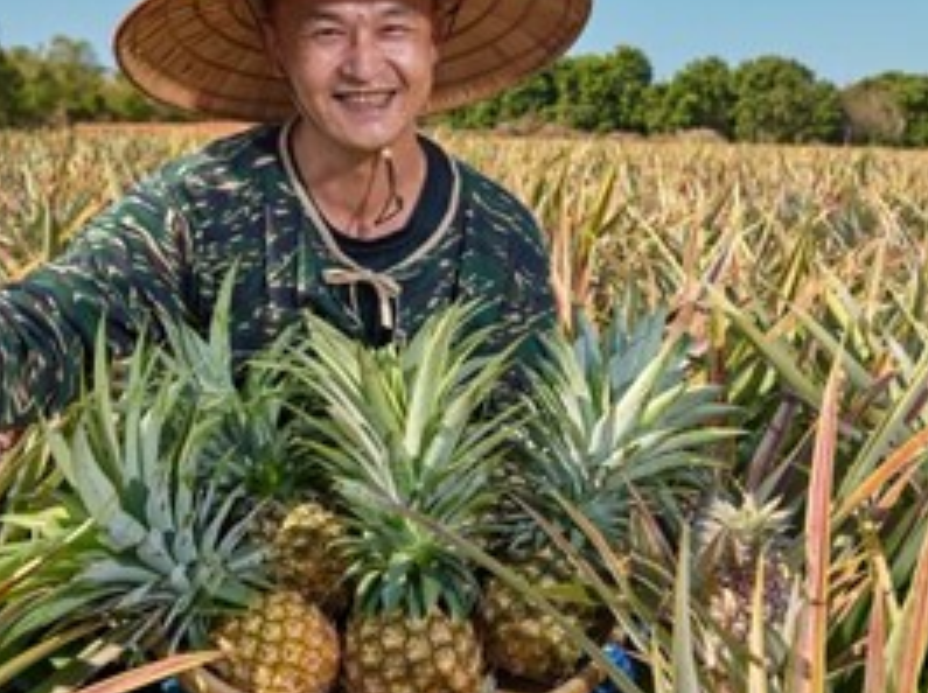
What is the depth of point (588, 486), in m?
1.29
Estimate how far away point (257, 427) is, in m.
1.28
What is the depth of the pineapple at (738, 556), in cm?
119.2
